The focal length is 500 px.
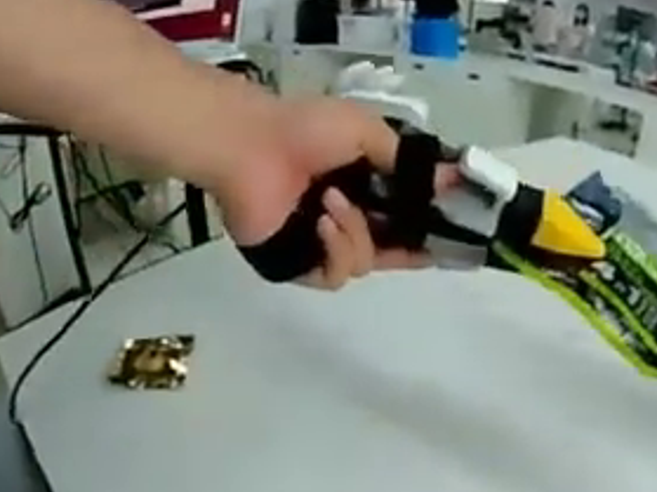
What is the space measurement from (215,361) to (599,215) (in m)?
0.28

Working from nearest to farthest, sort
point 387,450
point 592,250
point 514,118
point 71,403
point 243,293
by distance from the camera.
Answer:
point 592,250 → point 387,450 → point 71,403 → point 243,293 → point 514,118

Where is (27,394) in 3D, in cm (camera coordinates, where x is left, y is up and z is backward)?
(23.8, -10.0, -32.3)

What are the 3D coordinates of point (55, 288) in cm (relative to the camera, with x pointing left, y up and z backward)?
(104.2, -11.4, -168.6)

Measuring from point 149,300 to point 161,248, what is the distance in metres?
1.71

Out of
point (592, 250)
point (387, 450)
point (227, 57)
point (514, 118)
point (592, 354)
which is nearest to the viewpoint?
point (592, 250)

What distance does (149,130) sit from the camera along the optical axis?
219mm

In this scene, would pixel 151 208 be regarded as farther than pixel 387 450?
Yes

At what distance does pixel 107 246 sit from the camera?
2066 millimetres

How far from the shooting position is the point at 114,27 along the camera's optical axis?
0.21 meters

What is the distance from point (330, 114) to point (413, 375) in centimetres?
19.1

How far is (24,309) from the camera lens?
1.66 metres

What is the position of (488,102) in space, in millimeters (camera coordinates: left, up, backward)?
(-872, 843, -2662)

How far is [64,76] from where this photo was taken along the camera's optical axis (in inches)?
7.82

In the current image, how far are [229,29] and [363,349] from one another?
40.7cm

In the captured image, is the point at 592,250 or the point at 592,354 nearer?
the point at 592,250

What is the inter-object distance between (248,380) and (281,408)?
38 millimetres

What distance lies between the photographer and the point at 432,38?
9.532 ft

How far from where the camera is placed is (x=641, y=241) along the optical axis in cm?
26.4

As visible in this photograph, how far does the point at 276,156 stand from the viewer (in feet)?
0.79

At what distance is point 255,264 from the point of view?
25.5 cm

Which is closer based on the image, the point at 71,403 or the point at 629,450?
the point at 629,450

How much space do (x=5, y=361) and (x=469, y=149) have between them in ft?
1.30
